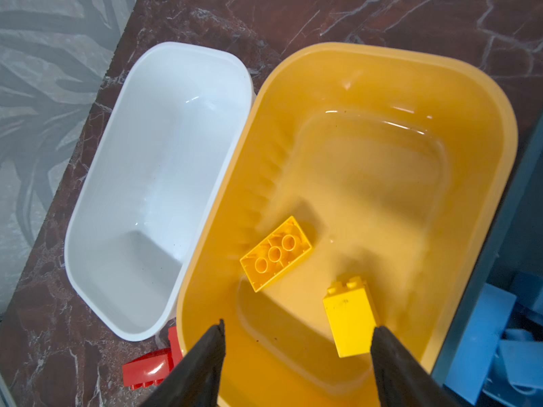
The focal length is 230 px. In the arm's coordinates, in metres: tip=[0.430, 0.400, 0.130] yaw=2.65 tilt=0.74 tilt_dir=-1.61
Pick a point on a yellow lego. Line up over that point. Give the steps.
Yellow lego: at (347, 300)
Going straight down, the gripper lands at: (332, 299)
Offset right in the picture ≈ 0.010 m
Offset up in the picture ≈ 0.000 m
Picture right, in the arm's axes = (cos(yaw), sin(yaw)) = (cos(2.65), sin(2.65)) = (-0.882, 0.472)
Picture up, in the arm's axes = (-sin(yaw), cos(yaw)) = (-0.472, -0.882)
Move = offset right × picture right + offset up × picture up = 0.010 × (-0.882, 0.472) + 0.000 × (-0.472, -0.882) = (-0.009, 0.005) m
New position = tip + move = (0.430, 0.400) + (-0.009, 0.005) = (0.421, 0.405) m
Distance to move = √((-0.009)² + 0.005²) = 0.010 m
Lined up before moving (within 0.02 m)? 0.010 < 0.02, so yes
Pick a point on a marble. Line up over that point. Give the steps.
Marble: at (60, 356)
Going straight down, the gripper lands at: (332, 299)
Offset right in the picture ≈ -0.393 m
Offset up in the picture ≈ -0.103 m
Picture right, in the arm's axes = (cos(yaw), sin(yaw)) = (cos(2.65), sin(2.65)) = (-0.882, 0.472)
Picture up, in the arm's axes = (-sin(yaw), cos(yaw)) = (-0.472, -0.882)
Move = offset right × picture right + offset up × picture up = -0.393 × (-0.882, 0.472) + (-0.103) × (-0.472, -0.882) = (0.395, -0.095) m
New position = tip + move = (0.430, 0.400) + (0.395, -0.095) = (0.825, 0.305) m
Distance to move = √(0.395² + (-0.095)²) = 0.406 m
Lined up before moving (within 0.02 m)? 0.406 ≥ 0.02, so no
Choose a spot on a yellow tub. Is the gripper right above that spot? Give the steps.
Yellow tub: at (376, 150)
Going straight down, the gripper lands at: (332, 299)
Offset right in the picture ≈ 0.037 m
Offset up in the picture ≈ 0.113 m
Picture right, in the arm's axes = (cos(yaw), sin(yaw)) = (cos(2.65), sin(2.65)) = (-0.882, 0.472)
Picture up, in the arm's axes = (-sin(yaw), cos(yaw)) = (-0.472, -0.882)
Move = offset right × picture right + offset up × picture up = 0.037 × (-0.882, 0.472) + 0.113 × (-0.472, -0.882) = (-0.086, -0.082) m
New position = tip + move = (0.430, 0.400) + (-0.086, -0.082) = (0.344, 0.318) m
Distance to move = √((-0.086)² + (-0.082)²) = 0.119 m
Lined up (within 0.02 m)? 0.119 ≥ 0.02, so no
